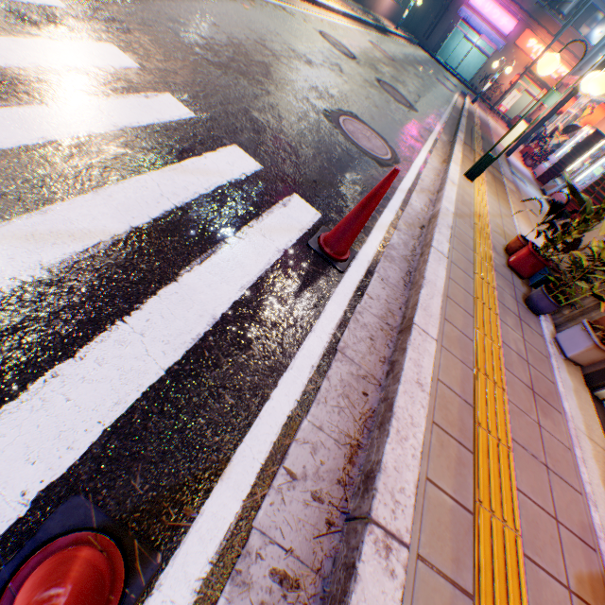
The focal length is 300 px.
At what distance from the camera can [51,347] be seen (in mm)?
1274

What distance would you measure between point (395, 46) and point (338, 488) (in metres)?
22.3

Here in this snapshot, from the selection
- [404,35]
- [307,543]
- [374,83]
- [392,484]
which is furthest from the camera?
[404,35]

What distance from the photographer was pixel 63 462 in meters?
1.10

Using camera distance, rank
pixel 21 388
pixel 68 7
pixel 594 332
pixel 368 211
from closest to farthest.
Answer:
pixel 21 388, pixel 368 211, pixel 68 7, pixel 594 332

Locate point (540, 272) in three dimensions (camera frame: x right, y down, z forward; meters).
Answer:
(3.19, -0.40, 4.05)

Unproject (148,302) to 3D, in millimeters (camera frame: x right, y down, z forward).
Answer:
(-810, -2, 1595)

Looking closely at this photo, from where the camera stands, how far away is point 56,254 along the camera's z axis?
150 centimetres

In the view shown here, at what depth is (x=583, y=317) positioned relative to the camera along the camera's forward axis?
344 centimetres

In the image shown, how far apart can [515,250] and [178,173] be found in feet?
14.7

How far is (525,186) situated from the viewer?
945 cm

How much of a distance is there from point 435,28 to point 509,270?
36.0 meters

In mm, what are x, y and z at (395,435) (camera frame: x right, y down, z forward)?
(500, 713, 1625)

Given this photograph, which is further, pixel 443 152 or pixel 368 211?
pixel 443 152

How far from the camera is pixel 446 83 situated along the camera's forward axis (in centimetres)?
2023

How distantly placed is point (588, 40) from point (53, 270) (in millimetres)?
40885

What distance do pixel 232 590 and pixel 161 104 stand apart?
3.35 m

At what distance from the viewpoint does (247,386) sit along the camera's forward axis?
5.25 feet

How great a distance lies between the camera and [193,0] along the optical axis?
182 inches

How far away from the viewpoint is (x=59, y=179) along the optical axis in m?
1.74

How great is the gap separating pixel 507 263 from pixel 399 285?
2.35 meters

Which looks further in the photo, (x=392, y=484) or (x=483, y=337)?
(x=483, y=337)
